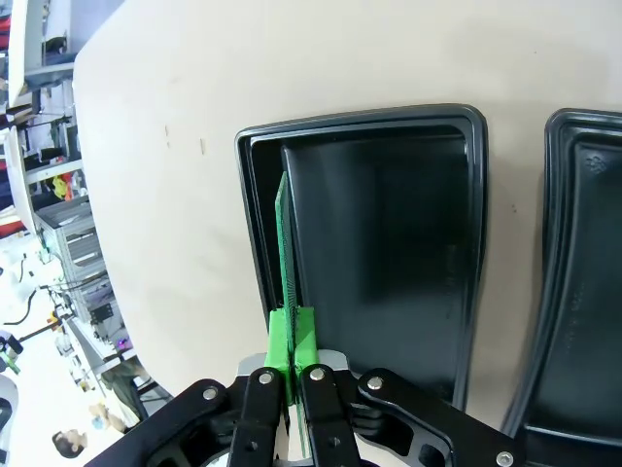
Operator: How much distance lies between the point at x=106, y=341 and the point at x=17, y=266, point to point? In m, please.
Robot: 1.028
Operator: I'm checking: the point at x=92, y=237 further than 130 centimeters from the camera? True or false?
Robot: True
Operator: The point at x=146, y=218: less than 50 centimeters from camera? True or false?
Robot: True
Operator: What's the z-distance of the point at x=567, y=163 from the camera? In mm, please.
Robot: 102
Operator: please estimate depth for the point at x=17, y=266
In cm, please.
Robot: 162.6
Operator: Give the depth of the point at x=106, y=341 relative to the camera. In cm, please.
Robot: 241.0
